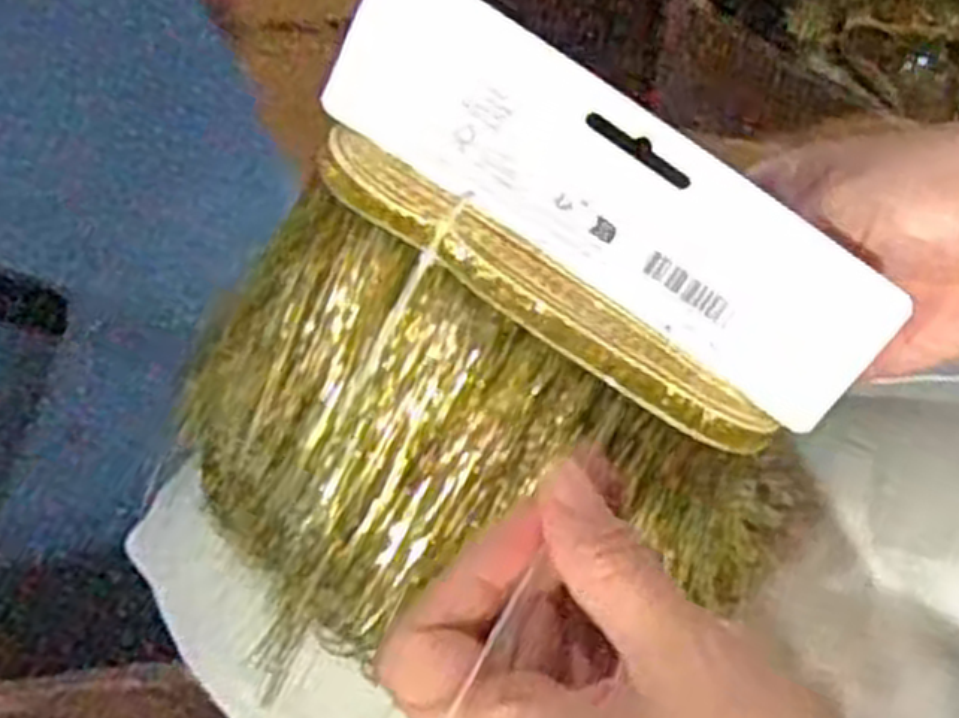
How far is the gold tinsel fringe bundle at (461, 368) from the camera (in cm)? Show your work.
Opposite edges: (254, 258), (752, 594)
True span ~ 18.6 cm
Apparent span = sqrt((752 - 254)**2 + (594 - 258)**2) = 601 px
Focal length ~ 1200 px
Depth = focal length * true span / apparent span = 1200 * 18.6 / 601 = 37.1 cm
